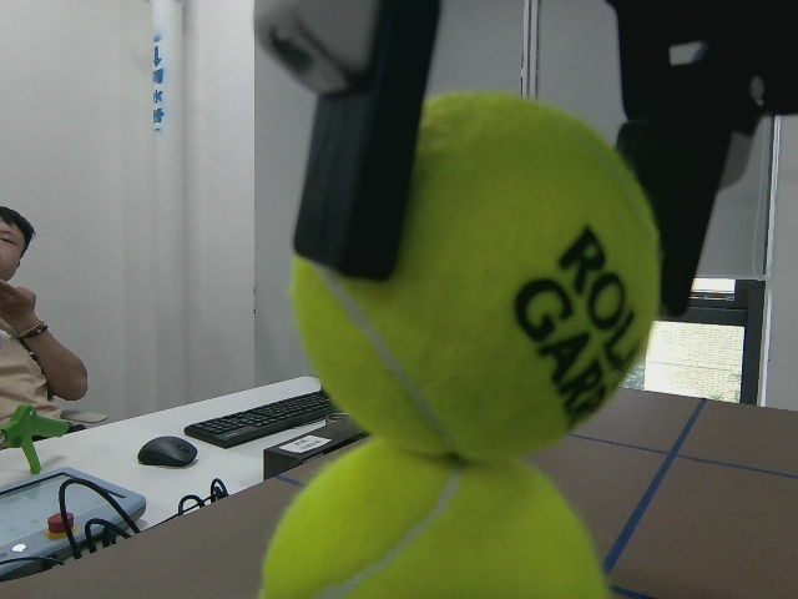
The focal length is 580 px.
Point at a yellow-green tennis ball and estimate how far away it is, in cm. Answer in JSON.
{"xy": [511, 317], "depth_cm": 9.5}
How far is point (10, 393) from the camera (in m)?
1.479
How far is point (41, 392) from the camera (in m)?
1.554
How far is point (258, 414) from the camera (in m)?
1.286
